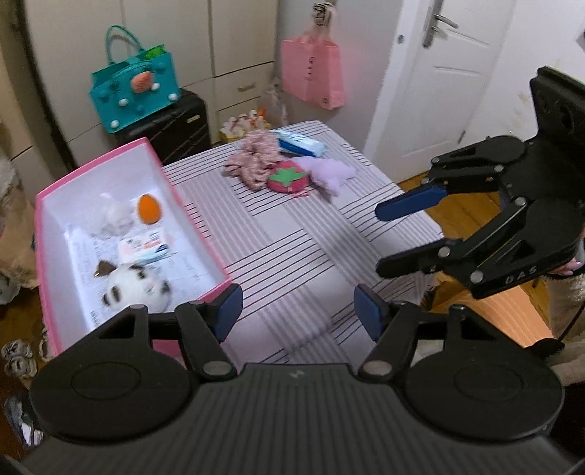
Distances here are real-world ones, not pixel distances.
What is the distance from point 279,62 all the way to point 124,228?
46.75 inches

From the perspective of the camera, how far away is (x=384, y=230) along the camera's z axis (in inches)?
17.14

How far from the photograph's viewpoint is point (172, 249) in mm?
373

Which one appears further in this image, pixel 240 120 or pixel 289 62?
pixel 240 120

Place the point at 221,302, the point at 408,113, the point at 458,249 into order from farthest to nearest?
the point at 408,113, the point at 458,249, the point at 221,302

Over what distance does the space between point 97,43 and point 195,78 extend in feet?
1.612

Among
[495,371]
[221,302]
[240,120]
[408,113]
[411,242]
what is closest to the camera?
[495,371]

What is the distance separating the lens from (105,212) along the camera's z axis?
0.334 metres

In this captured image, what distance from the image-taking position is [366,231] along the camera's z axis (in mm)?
432

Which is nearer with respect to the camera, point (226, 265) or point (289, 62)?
point (226, 265)

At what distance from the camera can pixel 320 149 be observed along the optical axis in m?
0.516

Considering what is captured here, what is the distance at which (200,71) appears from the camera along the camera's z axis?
1005mm

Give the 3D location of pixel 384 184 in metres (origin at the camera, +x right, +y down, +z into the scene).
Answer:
(0.171, -0.079, 0.506)

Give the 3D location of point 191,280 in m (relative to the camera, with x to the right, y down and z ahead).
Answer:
(-0.141, 0.075, 0.346)

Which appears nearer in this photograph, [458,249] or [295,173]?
[458,249]

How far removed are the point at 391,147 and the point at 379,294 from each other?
97.2 cm

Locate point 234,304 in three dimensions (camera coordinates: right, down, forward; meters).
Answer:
(-0.030, 0.039, 0.129)

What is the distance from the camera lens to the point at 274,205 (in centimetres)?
44.7

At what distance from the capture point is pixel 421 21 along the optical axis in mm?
661

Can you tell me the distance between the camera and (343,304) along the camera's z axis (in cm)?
35.1

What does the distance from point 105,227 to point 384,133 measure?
105.2cm

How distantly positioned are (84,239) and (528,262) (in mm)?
542

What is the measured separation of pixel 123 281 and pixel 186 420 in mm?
282
